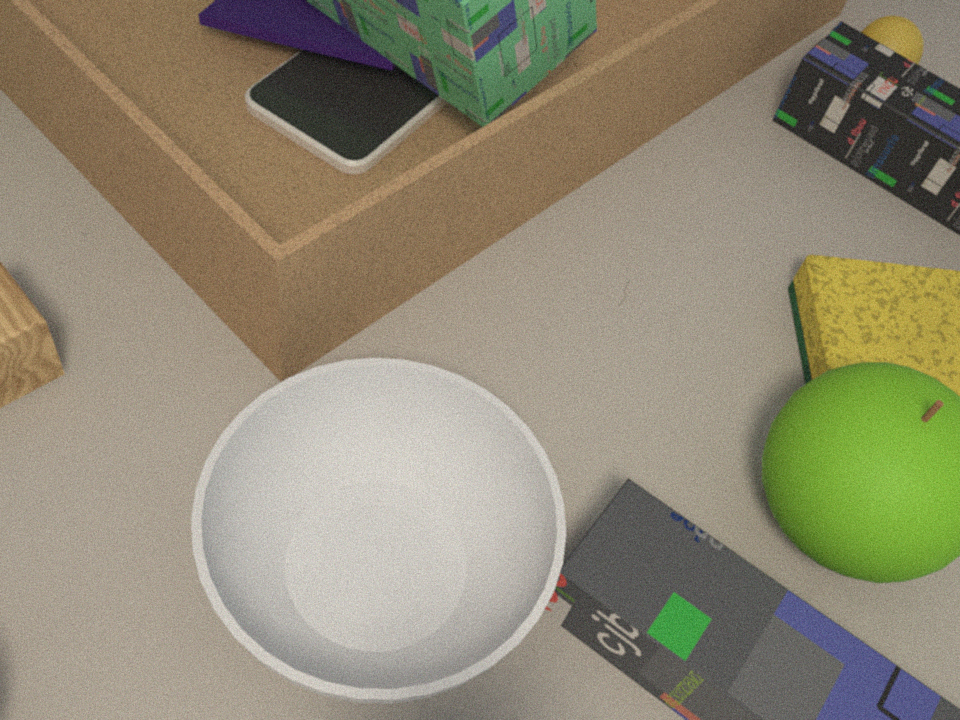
> The bowl @ (378,530) is how far from the camera?
The bowl @ (378,530) sits about 371mm away.
> Order pixel (343,406) and pixel (718,54) by distance to the camera: which is closest?
pixel (343,406)
> Straight-line distance, the bowl @ (378,530) to pixel (371,584)?
Close to 21mm.
> Pixel (882,155) vs pixel (502,373): how much deeper into the scene is the first?
Just about 82mm.
> Work out how far pixel (919,308) is from the camera's viewpoint.
I'd estimate 440mm.
> Can you tell how far pixel (371,584) is from the camera?
359mm from the camera.
